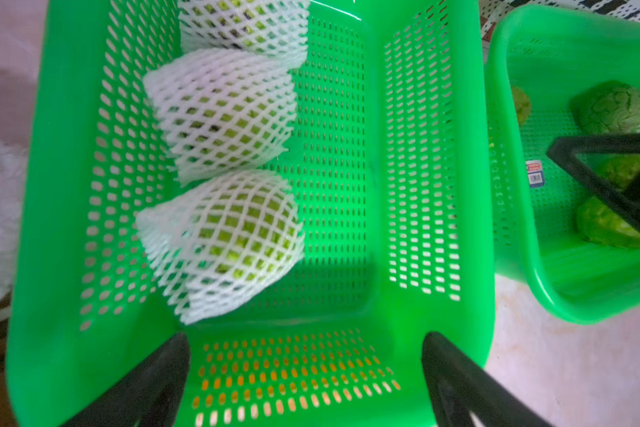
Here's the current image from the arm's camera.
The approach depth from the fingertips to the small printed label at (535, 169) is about 0.258 m.
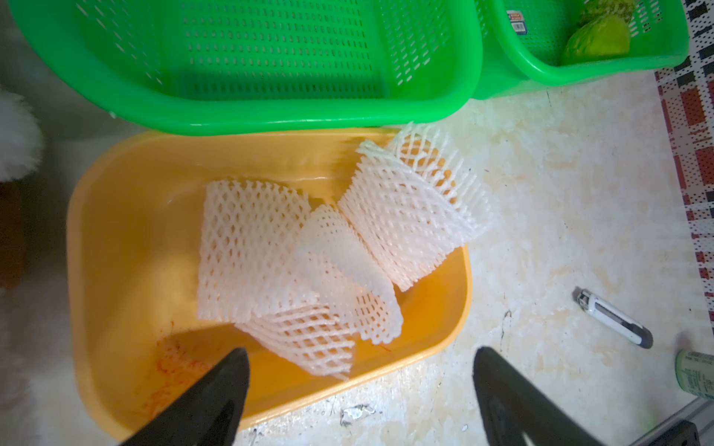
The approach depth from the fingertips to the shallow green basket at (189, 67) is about 0.175 m.
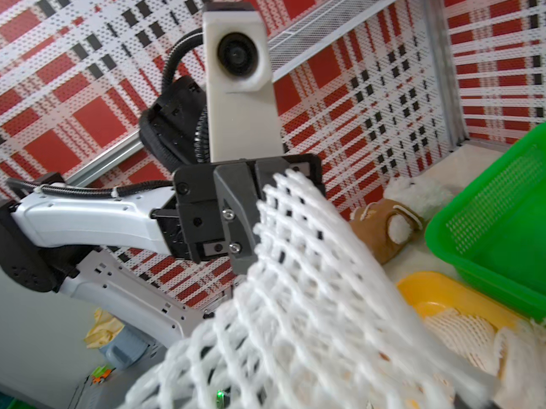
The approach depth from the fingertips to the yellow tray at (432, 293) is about 0.322 m.
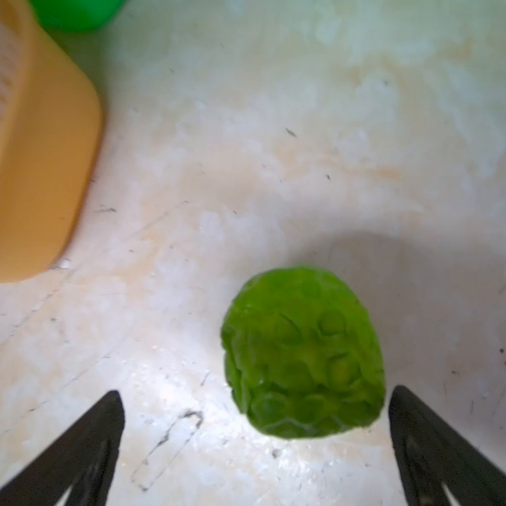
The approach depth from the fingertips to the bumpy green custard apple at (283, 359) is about 0.010 m.
